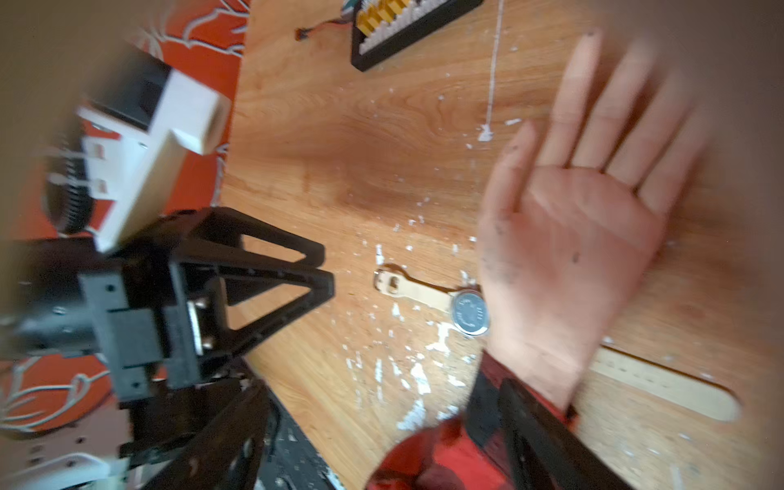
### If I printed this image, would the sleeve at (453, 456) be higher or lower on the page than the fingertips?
lower

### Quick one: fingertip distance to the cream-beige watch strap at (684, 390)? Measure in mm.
about 158 mm

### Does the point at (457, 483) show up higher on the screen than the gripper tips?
no

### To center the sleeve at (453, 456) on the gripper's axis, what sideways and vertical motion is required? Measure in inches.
1.6 in to the right, then 3.5 in down

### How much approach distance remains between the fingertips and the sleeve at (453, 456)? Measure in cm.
about 2.7 cm

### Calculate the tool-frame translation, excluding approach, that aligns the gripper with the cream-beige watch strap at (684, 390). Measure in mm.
150 mm to the right, then 37 mm down

